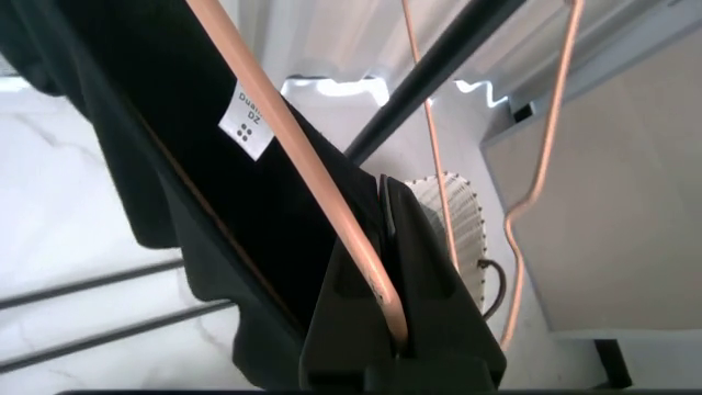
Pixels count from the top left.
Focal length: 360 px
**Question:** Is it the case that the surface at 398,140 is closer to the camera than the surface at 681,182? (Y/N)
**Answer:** N

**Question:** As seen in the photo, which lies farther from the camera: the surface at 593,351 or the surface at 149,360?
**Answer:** surface at 593,351

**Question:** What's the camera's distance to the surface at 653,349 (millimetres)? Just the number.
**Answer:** 1188

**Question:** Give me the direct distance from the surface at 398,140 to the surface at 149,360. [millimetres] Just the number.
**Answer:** 1050

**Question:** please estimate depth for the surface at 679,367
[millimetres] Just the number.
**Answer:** 1118

